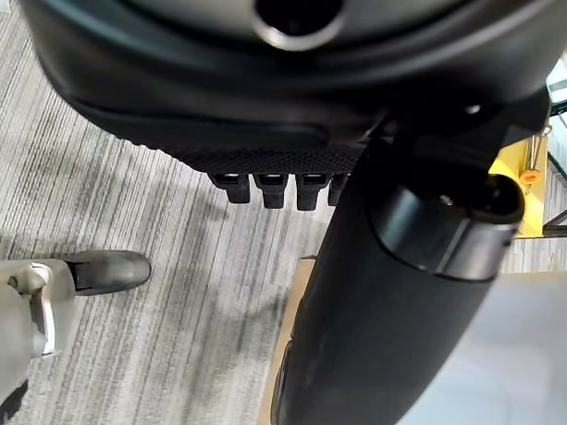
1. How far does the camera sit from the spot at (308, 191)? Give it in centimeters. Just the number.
16.5
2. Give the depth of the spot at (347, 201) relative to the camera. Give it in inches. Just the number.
2.7
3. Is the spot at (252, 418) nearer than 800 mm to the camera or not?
Yes
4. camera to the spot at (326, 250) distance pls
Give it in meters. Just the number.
0.075
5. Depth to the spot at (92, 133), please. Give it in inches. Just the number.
19.2
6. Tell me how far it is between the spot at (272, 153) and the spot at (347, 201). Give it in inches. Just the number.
1.2
